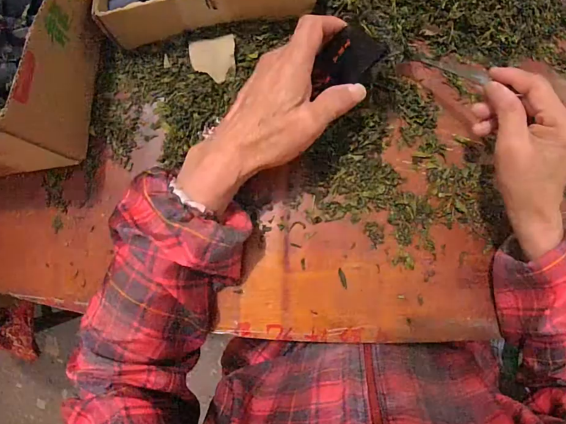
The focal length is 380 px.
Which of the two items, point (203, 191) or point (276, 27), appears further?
point (276, 27)

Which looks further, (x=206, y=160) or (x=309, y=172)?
(x=309, y=172)

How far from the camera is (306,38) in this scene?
0.859ft

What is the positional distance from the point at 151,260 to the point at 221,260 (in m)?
0.06

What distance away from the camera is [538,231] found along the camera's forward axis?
0.794 ft

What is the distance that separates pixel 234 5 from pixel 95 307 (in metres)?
0.29

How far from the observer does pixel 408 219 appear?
0.33m

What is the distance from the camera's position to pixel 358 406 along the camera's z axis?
10.61 inches

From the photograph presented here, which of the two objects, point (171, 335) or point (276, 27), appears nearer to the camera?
point (171, 335)

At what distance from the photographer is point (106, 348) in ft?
0.86

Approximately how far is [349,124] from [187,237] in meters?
0.17

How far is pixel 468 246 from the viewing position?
330 millimetres

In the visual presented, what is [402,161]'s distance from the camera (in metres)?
0.34

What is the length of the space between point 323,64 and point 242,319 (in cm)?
24.5

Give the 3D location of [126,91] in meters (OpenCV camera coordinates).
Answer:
(-0.164, -0.120, 0.346)

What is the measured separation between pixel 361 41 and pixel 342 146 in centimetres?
10.1

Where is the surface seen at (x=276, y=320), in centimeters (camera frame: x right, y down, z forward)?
(-0.8, 9.9, 33.5)

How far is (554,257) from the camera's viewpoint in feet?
0.77

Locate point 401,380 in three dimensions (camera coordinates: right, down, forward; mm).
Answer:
(102, 154, 301)

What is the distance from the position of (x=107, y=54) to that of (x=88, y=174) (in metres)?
0.13

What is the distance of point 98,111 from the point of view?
342mm
